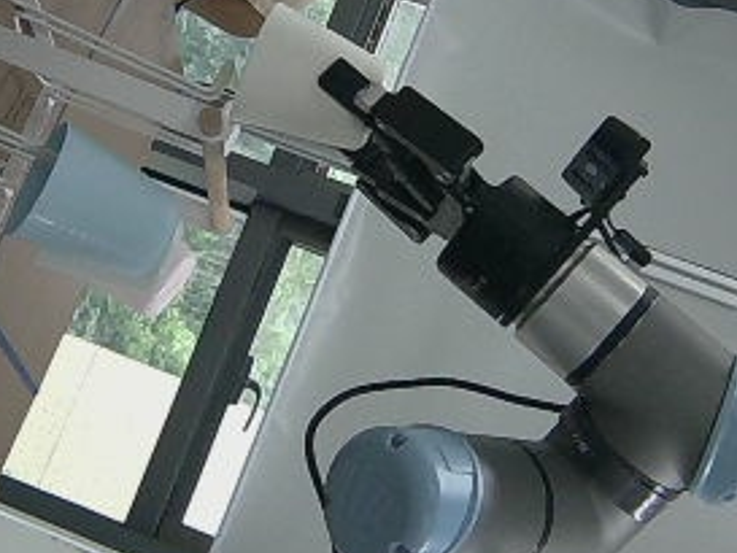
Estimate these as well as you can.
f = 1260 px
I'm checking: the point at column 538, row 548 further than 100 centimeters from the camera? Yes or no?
No.
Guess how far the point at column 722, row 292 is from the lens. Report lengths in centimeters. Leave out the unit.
145.2
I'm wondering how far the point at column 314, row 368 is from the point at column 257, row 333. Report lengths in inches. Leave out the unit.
8.8
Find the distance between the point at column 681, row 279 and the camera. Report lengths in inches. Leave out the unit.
57.1
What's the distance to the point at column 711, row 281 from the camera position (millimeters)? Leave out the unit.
1452
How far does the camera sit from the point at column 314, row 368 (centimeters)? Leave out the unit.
268.6
